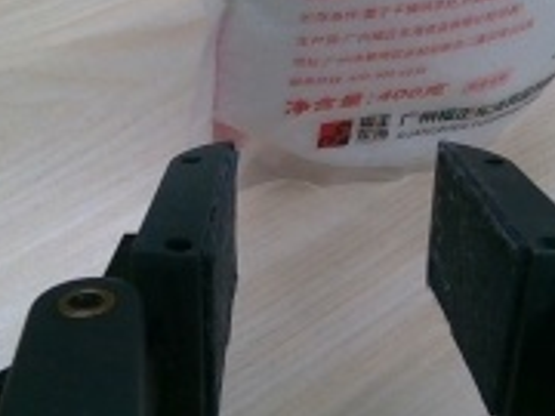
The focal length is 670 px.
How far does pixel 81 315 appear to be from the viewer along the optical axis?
73mm

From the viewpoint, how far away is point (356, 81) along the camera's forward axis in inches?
5.62

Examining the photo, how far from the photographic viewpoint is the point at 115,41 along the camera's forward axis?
20.2 cm

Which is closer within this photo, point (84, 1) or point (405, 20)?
point (405, 20)

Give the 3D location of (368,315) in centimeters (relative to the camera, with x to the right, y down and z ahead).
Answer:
(2.2, 2.6, 15.8)

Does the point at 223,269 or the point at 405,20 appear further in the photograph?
the point at 405,20

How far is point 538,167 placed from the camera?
0.190 metres

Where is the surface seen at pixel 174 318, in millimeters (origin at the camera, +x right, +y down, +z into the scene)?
(-12, 13, 80)

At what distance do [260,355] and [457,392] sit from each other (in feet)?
0.148

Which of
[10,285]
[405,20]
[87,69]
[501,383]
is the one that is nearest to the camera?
[501,383]

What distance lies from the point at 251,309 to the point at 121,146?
0.192ft

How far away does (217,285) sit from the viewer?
0.281 feet

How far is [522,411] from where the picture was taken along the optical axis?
0.282 feet

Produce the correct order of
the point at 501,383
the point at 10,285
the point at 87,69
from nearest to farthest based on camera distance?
the point at 501,383 → the point at 10,285 → the point at 87,69

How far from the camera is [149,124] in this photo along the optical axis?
0.606ft

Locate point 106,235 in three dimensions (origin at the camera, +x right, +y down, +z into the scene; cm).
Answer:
(-4.2, 0.7, 16.4)

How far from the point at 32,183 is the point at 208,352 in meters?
0.105

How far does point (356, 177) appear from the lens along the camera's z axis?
17.7cm

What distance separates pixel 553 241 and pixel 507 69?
0.083 meters

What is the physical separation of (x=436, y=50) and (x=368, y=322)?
2.51 inches

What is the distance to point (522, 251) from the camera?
7.9 cm

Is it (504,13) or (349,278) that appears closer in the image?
(504,13)
